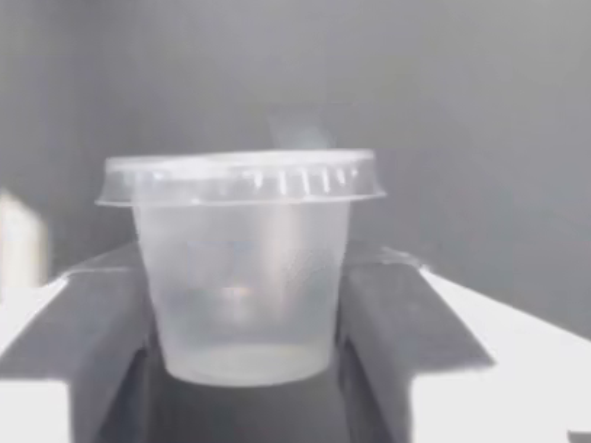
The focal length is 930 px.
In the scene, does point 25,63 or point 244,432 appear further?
point 25,63

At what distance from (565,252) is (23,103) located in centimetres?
19.1

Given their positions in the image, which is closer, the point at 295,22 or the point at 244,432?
the point at 244,432

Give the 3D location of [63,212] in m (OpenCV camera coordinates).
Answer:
(-0.076, -0.003, 0.300)

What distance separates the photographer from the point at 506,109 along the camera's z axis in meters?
0.332

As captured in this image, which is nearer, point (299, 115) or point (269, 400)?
point (269, 400)

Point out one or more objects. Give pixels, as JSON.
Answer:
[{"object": "lid", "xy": [241, 177]}, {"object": "cup", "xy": [241, 283]}]

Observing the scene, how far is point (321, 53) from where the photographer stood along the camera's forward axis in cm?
34.3

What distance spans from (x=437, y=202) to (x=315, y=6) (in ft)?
0.322

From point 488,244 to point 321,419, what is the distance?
82 millimetres

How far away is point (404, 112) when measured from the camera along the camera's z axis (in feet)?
1.079

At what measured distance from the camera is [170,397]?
26.6 cm

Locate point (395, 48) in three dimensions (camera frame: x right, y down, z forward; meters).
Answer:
(0.037, -0.064, 0.346)

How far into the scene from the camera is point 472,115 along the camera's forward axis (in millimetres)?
330

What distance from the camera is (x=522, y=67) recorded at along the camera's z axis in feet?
1.126

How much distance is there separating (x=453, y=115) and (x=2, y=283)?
0.537 ft

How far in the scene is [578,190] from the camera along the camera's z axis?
12.35 inches

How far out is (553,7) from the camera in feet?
1.184
